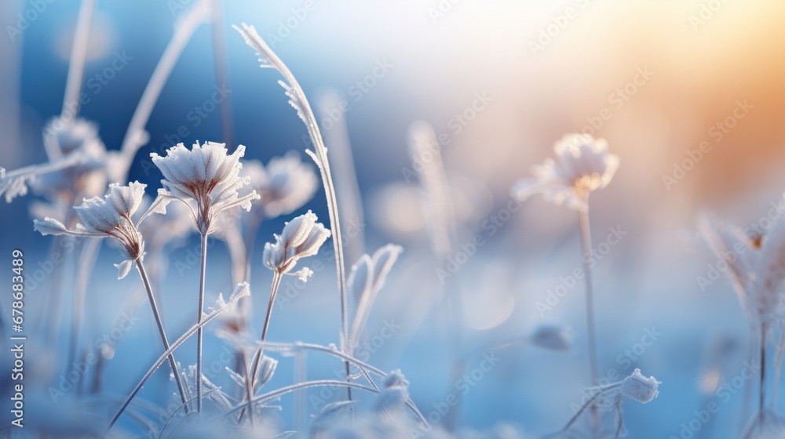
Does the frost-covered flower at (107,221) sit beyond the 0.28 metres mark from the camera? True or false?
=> false
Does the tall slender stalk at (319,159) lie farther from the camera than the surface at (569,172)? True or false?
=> false
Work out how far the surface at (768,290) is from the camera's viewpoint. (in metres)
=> 0.217 metres
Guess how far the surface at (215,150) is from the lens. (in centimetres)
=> 20.8 centimetres
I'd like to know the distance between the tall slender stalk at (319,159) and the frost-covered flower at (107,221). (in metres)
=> 0.049 metres
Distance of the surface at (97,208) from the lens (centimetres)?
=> 20.4 centimetres
